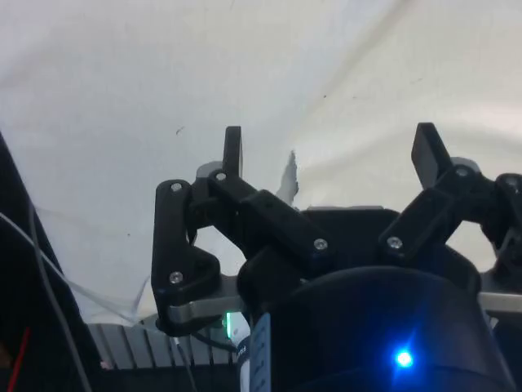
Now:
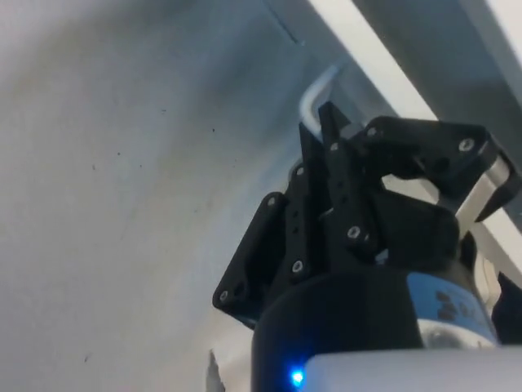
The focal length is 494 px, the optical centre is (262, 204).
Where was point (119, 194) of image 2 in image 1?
out of view
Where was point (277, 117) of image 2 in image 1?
out of view
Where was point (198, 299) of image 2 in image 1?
[292, 94]
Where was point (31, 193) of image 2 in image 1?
out of view
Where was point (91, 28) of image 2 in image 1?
out of view
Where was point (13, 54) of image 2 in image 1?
out of view
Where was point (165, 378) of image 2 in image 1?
[245, 167]
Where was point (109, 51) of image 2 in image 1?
out of view
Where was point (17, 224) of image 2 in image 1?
out of view
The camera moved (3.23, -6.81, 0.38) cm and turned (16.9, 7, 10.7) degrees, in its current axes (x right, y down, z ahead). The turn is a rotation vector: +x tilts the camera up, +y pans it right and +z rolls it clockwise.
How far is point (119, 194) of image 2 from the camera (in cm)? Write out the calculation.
Match in image 1: out of view, so can't triangulate
Depth: about 53.0 cm
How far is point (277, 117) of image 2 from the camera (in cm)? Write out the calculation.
Match in image 1: out of view, so can't triangulate
Depth: about 53.5 cm
